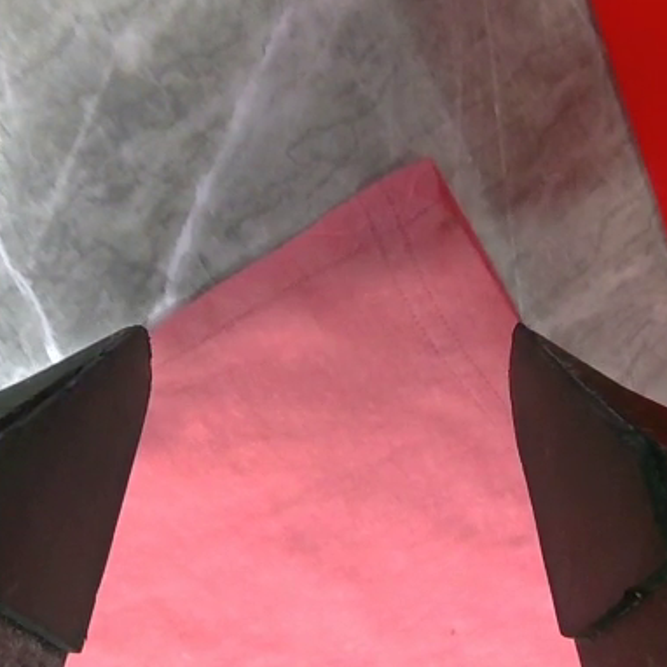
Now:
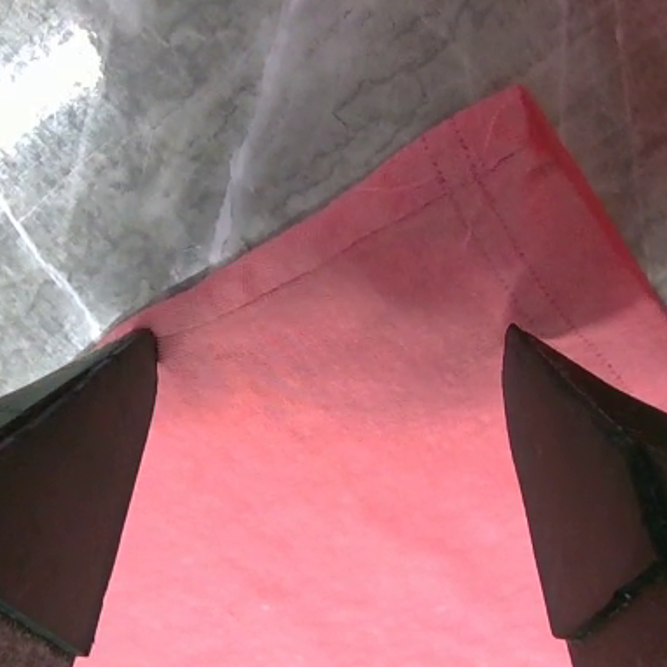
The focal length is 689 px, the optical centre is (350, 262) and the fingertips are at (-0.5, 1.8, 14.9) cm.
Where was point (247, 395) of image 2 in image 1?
[195, 428]
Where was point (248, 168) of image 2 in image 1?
[212, 193]
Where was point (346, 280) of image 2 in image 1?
[292, 313]
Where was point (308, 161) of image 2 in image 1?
[261, 190]
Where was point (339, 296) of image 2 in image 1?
[284, 328]
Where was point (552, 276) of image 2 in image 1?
[452, 313]
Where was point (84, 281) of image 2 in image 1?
[48, 289]
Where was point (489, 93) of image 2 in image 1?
[408, 152]
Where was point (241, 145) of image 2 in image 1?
[208, 172]
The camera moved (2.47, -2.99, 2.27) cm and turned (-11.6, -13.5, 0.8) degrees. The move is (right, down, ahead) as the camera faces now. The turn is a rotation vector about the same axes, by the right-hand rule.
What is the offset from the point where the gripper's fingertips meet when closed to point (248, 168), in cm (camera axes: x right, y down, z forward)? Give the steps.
Match in image 1: (212, 193)
Lens distortion: small
With the camera's turn undone = (212, 193) rotated by (11.6, 13.5, -0.8) degrees = (372, 50)
Disparity in x = 372 − 248 = 124 px
Pixels from centre = 372 − 350 = 22 px
Depth = (focal length × move right − pixels from centre × move ahead) / disparity = (689 × 2.47 − 22 × 2.27) / 124 = (1701.83 − 49.94) / 124 = 1651.89 / 124 = 13.3 cm
Right of the camera = (x − centre x) × depth / focal length = (248 − 350) × 13.3 / 689 = -2.0 cm
Down from the camera = (y − centre y) × depth / focal length = (168 − 262) × 13.3 / 689 = -1.8 cm
From the fingertips = (right, down, depth) − fingertips = (-2.0, -1.8, 13.3) − (-0.5, 1.8, 14.9) = (-1.5, -3.6, -1.6) cm
If I closed now, would that point be between the fingertips? no
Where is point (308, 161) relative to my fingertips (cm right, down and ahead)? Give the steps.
Match in image 1: (261, 190)
Lens distortion: small
With the camera's turn undone = (261, 190) rotated by (11.6, 13.5, -0.8) degrees = (422, 44)
Disparity in y = 44 − 161 = -117 px
Pixels from centre = 44 − 262 = -218 px
Depth = (focal length × move down − pixels from centre × move ahead) / disparity = (689 × (-2.99) − (-218) × 2.27) / (-117) = (-2060.11 − (-494.86)) / (-117) = -1565.25 / (-117) = 13.4 cm
Right of the camera = (x − centre x) × depth / focal length = (308 − 350) × 13.4 / 689 = -0.8 cm
Down from the camera = (y − centre y) × depth / focal length = (161 − 262) × 13.4 / 689 = -2.0 cm
From the fingertips = (right, down, depth) − fingertips = (-0.8, -2.0, 13.4) − (-0.5, 1.8, 14.9) = (-0.3, -3.8, -1.5) cm
If I closed now, would that point be between the fingertips? no
